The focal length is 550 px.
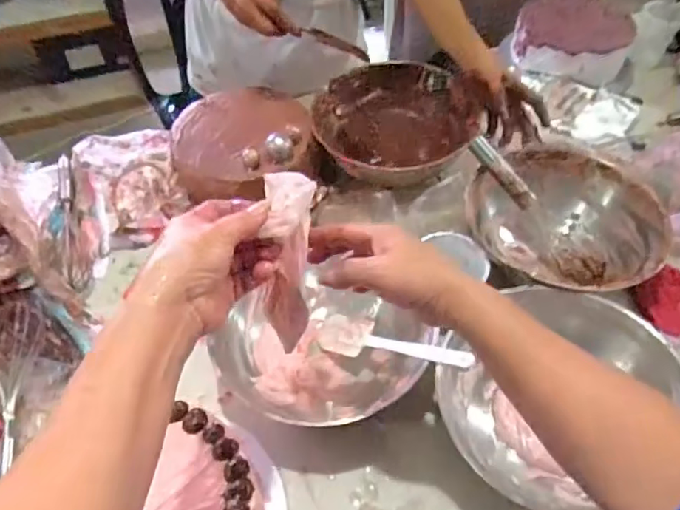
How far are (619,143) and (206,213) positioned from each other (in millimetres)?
710

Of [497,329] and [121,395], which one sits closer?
[121,395]

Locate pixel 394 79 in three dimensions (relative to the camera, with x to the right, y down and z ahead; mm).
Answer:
(85, -274, 858)

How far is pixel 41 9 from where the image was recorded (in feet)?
6.368

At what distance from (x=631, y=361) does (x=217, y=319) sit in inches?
16.52

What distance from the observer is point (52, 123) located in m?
2.008

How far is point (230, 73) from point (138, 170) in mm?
222

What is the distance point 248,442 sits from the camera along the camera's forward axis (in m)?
0.583

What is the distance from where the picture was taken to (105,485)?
26.9cm

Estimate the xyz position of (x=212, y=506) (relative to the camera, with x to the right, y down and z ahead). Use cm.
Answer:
(-11.0, 21.7, 47.9)

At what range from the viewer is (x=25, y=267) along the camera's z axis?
679 millimetres

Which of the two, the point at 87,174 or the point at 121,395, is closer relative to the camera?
the point at 121,395

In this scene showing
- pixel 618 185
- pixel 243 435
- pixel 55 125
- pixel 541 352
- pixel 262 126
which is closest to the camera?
pixel 541 352

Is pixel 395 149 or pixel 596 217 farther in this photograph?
pixel 395 149

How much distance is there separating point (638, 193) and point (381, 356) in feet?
1.260

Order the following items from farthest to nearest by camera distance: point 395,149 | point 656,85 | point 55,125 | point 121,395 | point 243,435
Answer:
point 55,125 > point 656,85 > point 395,149 > point 243,435 > point 121,395

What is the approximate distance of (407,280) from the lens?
1.279 ft

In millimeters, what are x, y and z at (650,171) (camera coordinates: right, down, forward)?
(412, -111, 718)

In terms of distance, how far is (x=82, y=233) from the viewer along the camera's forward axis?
77.5 centimetres

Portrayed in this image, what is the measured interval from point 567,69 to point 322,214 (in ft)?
1.723

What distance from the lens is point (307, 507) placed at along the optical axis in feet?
1.803

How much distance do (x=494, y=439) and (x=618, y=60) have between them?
744 millimetres

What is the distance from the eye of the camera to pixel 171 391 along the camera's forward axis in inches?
12.89
